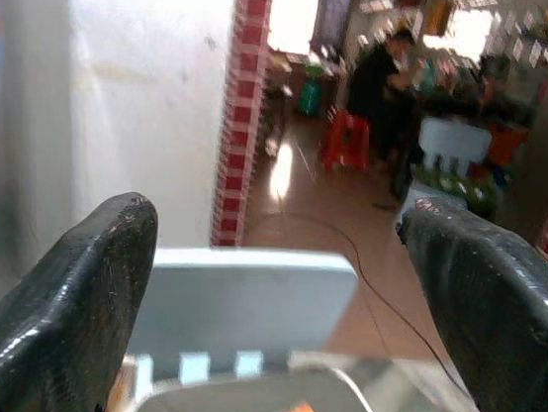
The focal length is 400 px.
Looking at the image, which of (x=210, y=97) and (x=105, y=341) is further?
(x=210, y=97)

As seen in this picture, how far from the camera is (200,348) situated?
634mm

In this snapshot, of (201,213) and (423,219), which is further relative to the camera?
(201,213)

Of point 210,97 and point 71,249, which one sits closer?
point 71,249

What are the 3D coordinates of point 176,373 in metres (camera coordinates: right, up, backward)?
(-0.160, -0.274, -0.646)

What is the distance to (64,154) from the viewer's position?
83.8 cm

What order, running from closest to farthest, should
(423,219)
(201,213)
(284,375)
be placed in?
(423,219) < (284,375) < (201,213)

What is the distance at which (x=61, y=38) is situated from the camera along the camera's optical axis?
2.514ft

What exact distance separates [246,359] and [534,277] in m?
0.663

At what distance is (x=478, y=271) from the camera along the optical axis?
0.072 meters

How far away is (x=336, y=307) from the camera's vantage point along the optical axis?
2.168 ft

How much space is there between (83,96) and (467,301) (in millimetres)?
915

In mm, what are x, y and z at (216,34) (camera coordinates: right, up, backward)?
(-120, 353, -799)

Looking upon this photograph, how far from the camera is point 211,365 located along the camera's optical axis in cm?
65.9

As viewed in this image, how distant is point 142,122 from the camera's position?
858mm

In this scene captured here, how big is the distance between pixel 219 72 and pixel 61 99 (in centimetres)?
33.4

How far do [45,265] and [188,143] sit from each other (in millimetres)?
843

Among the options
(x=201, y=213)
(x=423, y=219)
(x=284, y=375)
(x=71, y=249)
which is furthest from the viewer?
(x=201, y=213)

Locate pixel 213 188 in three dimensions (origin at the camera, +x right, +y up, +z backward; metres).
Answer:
(-0.144, 0.040, -0.925)

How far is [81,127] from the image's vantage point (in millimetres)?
855

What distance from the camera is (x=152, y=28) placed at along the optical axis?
2.590ft

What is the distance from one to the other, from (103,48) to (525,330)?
2.968 ft

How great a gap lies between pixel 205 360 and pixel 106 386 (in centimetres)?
62.6
